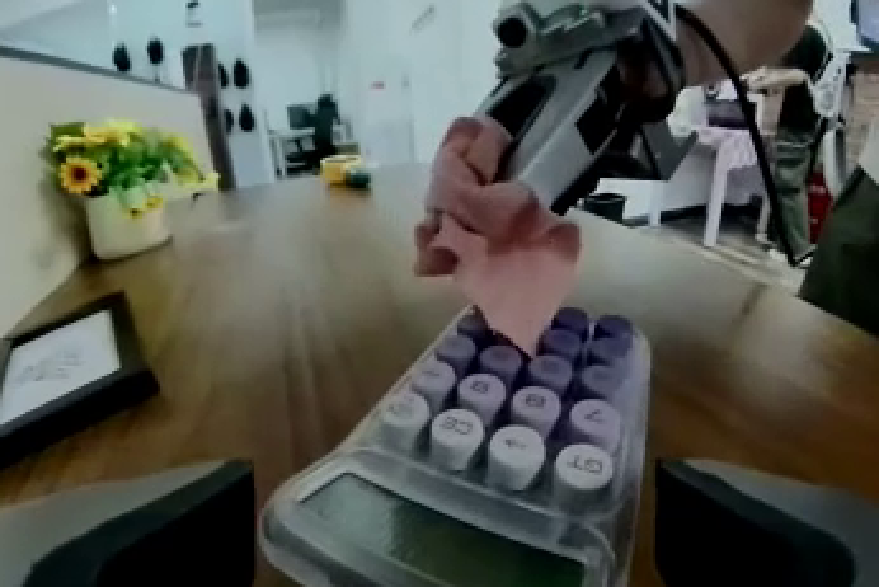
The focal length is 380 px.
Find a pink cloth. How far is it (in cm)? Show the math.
Location: (511, 255)
Opposite edges: (433, 180), (572, 282)
Apparent size = √((572 - 433)² + (282 - 180)²) = 172 px
True size ≈ 7.2 cm
Distance = focal length · true size / apparent size = 380 · 7.2 / 172 = 15.9 cm
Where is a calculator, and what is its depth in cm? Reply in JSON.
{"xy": [471, 522], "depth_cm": 8.9}
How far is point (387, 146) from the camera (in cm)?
293.1
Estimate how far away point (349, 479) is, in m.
0.102
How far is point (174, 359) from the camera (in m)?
0.199
